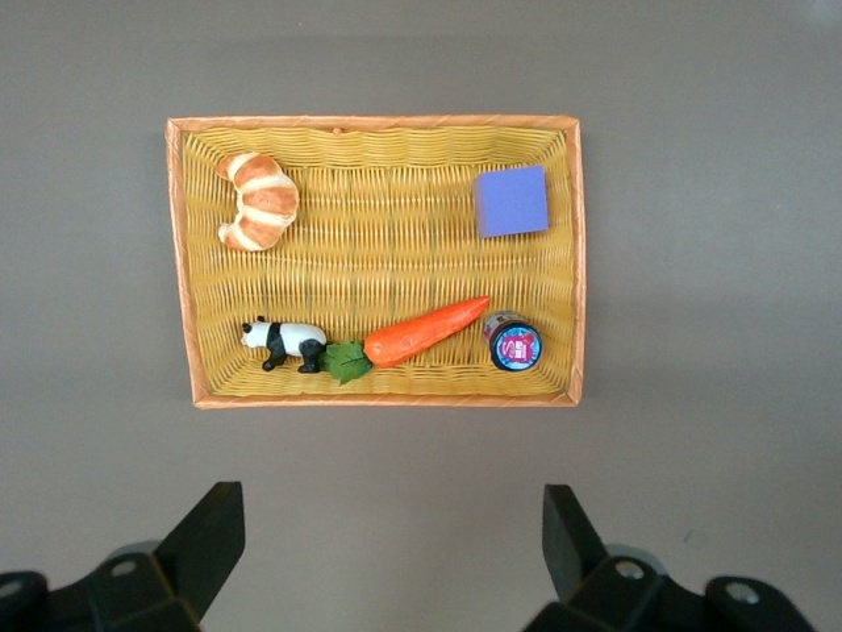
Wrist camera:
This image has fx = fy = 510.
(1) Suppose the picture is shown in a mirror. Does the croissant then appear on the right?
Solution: yes
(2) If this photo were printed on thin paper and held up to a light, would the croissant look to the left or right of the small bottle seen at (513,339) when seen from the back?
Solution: right
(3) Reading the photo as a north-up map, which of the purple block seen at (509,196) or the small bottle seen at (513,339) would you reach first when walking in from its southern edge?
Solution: the small bottle
